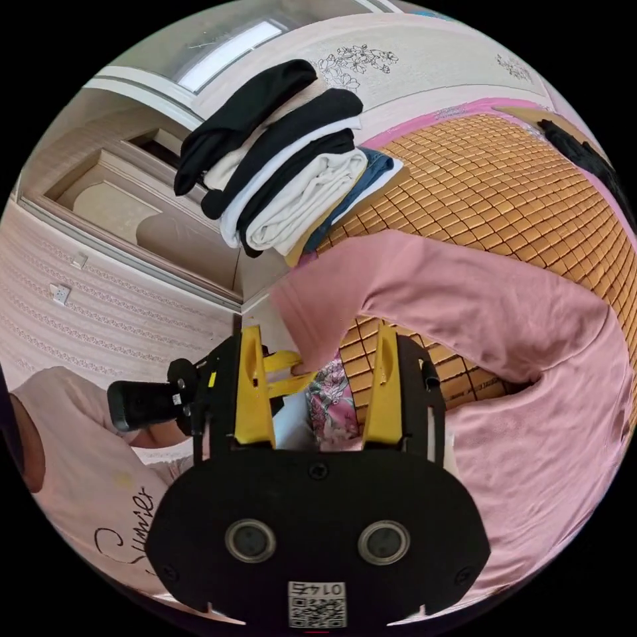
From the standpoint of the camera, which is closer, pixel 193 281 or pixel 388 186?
pixel 388 186

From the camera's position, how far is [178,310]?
3.201ft

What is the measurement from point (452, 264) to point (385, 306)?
0.12 m

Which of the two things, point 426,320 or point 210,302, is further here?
point 210,302

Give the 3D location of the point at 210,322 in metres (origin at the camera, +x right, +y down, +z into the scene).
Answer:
(-0.747, -0.019, 1.133)

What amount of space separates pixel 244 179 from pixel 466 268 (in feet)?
1.23

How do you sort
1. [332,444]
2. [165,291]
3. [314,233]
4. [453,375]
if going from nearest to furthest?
[453,375] → [332,444] → [314,233] → [165,291]

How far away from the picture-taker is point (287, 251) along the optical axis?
386 millimetres

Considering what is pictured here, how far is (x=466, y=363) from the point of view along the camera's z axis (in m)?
0.19

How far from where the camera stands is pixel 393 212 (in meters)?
0.31

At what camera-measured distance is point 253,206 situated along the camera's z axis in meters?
0.28

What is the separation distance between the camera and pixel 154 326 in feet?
2.68

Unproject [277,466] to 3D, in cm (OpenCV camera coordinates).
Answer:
(-1.2, 4.1, 4.5)

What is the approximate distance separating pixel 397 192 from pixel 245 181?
0.30 m

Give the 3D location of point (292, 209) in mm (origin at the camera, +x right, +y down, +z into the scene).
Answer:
(-51, -217, 307)

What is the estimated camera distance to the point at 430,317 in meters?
0.23

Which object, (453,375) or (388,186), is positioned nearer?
(453,375)

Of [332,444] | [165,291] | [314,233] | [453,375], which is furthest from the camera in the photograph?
[165,291]

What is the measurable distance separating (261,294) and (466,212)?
1.29 m

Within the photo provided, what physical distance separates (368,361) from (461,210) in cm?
31.3

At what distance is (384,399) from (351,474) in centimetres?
3.4

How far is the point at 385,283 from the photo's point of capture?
0.27 metres

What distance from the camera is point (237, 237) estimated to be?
34.7 cm
